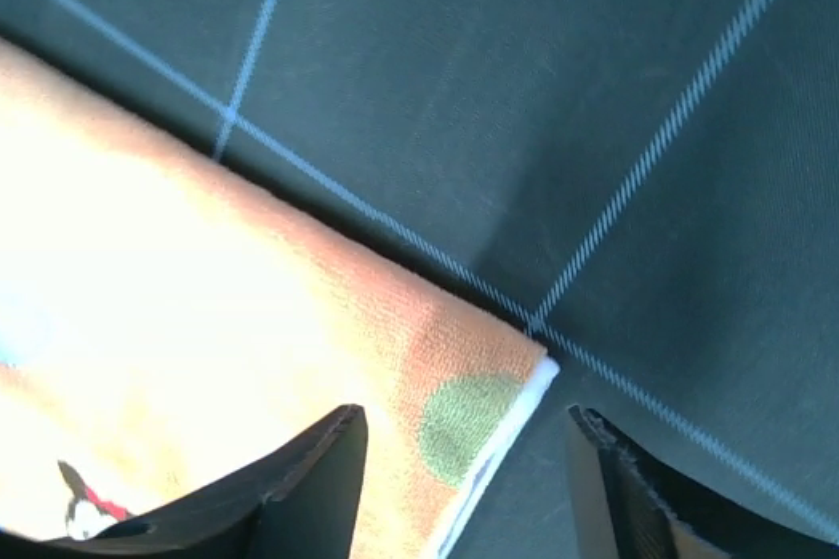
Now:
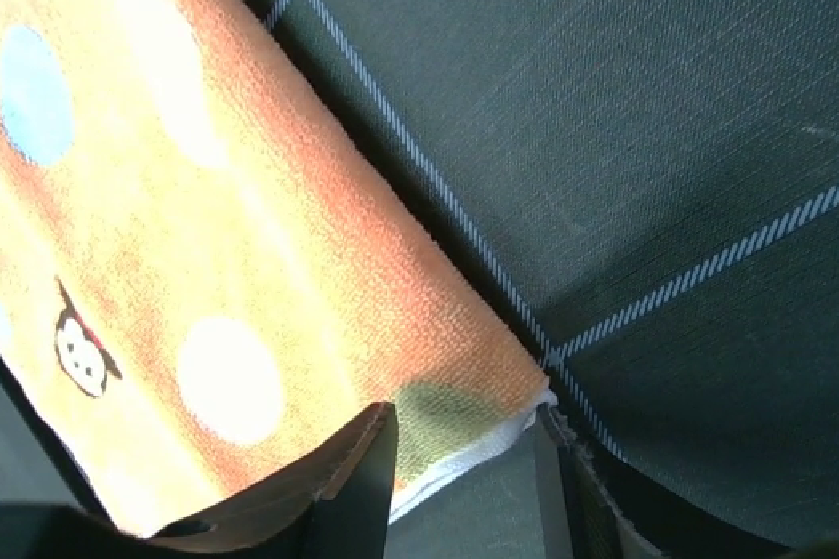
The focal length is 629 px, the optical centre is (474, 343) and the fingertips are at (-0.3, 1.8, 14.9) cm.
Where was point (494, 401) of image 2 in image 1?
[509, 376]
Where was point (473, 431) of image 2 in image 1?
[501, 408]
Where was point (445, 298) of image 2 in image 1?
[442, 307]
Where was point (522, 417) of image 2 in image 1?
[537, 383]
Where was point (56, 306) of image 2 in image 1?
[65, 497]
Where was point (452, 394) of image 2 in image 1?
[474, 382]
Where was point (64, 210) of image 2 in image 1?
[60, 395]
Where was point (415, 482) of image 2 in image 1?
[465, 482]
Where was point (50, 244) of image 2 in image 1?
[53, 431]
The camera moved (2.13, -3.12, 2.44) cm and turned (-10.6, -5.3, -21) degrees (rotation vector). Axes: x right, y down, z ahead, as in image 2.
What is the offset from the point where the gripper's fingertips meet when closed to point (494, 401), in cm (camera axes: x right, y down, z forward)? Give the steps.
Same point in image 1: (509, 376)
Lens distortion: small
Corrected for the turn = (509, 376) rotated by (10.6, 5.3, 21) degrees = (574, 283)
Disparity in y = 283 - 401 = -118 px
Pixels from centre = 283 - 343 = -60 px
Depth = (focal length · move down - pixels from centre · move ahead) / disparity = (629 · (-3.12) - (-60) · 2.44) / (-118) = (-1962.48 - (-146.4)) / (-118) = -1816.08 / (-118) = 15.4 cm
Right of the camera = (x - centre x) · depth / focal length = (494 - 474) · 15.4 / 629 = 0.5 cm
Down from the camera = (y - centre y) · depth / focal length = (401 - 343) · 15.4 / 629 = 1.4 cm
Offset = (right, down, depth) - fingertips = (0.5, 1.4, 15.4) - (-0.3, 1.8, 14.9) = (0.8, -0.4, 0.5) cm
Between the fingers? maybe
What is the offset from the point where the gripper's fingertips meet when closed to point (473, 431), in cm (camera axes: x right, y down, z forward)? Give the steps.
Same point in image 1: (501, 408)
Lens distortion: small
Corrected for the turn = (501, 408) rotated by (10.6, 5.3, 21) degrees = (554, 310)
Disparity in y = 310 - 431 = -121 px
Pixels from centre = 310 - 343 = -33 px
Depth = (focal length · move down - pixels from centre · move ahead) / disparity = (629 · (-3.12) - (-33) · 2.44) / (-121) = (-1962.48 - (-80.52)) / (-121) = -1881.96 / (-121) = 15.6 cm
Right of the camera = (x - centre x) · depth / focal length = (473 - 474) · 15.6 / 629 = 0.0 cm
Down from the camera = (y - centre y) · depth / focal length = (431 - 343) · 15.6 / 629 = 2.2 cm
Offset = (right, down, depth) - fingertips = (0.0, 2.2, 15.6) - (-0.3, 1.8, 14.9) = (0.3, 0.4, 0.7) cm
Between the fingers? yes
